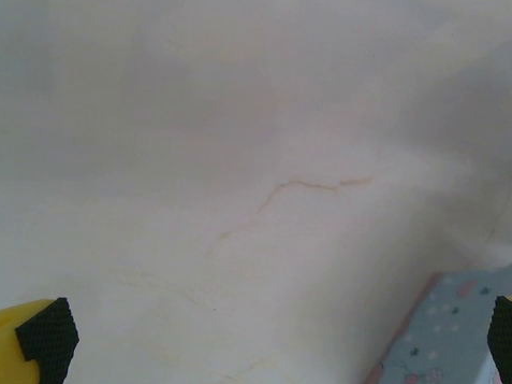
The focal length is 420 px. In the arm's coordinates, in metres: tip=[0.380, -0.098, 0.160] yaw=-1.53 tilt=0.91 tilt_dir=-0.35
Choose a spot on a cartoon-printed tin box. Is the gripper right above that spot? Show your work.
Cartoon-printed tin box: at (437, 374)
Going straight down, the gripper lands at: (159, 316)
Gap right in the picture ≈ 0.134 m
Gap up in the picture ≈ -0.029 m
Picture right, in the arm's axes = (cos(yaw), sin(yaw)) = (cos(-1.53), sin(-1.53)) = (0.041, -0.999)
Picture up, in the arm's axes = (-sin(yaw), cos(yaw)) = (0.999, 0.041)
Move = gap right × picture right + gap up × picture up = 0.134 × (0.041, -0.999) + (-0.029) × (0.999, 0.041) = (-0.023, -0.135) m
Goal = tip + move = (0.380, -0.098) + (-0.023, -0.135) = (0.357, -0.233) m
Length of the move = √((-0.023)² + (-0.135)²) = 0.137 m
Lined up (within 0.02 m)? 0.137 ≥ 0.02, so no
